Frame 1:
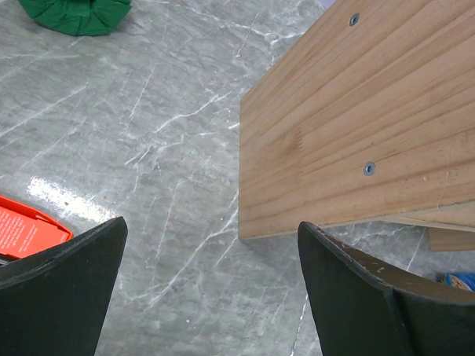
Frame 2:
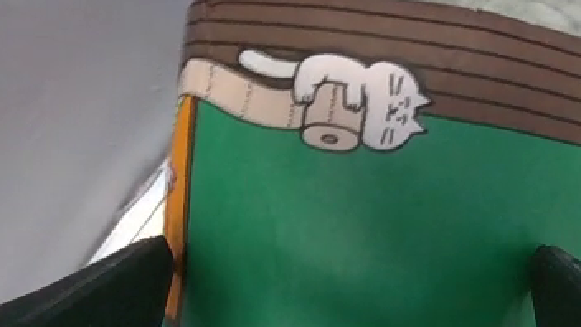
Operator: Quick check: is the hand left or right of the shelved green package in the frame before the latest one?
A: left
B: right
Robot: B
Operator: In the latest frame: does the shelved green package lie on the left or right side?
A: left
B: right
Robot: B
